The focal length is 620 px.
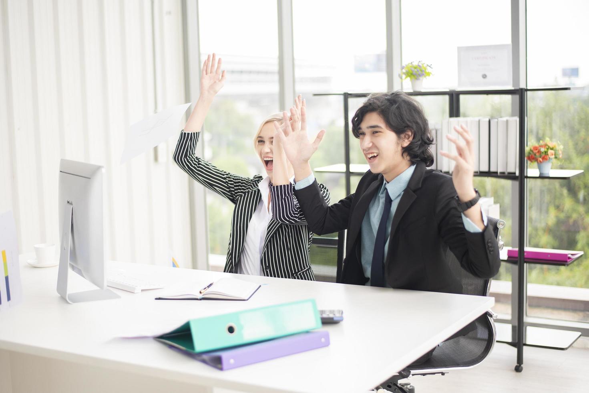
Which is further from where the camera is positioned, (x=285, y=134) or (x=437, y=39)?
(x=437, y=39)

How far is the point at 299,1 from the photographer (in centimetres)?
426

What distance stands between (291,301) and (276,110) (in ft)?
8.72

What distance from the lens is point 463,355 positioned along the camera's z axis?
2119 millimetres

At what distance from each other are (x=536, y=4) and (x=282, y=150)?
2020 mm

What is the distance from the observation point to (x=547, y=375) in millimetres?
3193

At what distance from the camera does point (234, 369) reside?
1.42 metres

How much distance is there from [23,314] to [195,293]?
53cm

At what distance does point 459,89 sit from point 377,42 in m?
0.74

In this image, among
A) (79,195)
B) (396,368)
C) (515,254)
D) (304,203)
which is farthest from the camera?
(515,254)

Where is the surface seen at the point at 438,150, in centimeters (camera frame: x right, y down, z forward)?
(80, -25, 343)

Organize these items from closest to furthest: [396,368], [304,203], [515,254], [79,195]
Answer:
[396,368], [79,195], [304,203], [515,254]

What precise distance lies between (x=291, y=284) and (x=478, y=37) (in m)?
2.28

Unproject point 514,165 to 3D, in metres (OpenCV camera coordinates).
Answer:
(1.16, -0.16, 3.27)

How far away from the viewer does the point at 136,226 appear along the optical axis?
4.24 metres

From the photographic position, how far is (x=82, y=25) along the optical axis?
3.81 m

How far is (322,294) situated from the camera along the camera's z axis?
2.04 m

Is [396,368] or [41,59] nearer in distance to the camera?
[396,368]

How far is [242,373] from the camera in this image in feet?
4.58

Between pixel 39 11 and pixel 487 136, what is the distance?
2.60 m

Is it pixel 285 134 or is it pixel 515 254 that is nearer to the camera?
pixel 285 134

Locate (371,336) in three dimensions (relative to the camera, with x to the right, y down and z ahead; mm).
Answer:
(202, 366, 1621)

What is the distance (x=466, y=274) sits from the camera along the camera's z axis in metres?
2.25
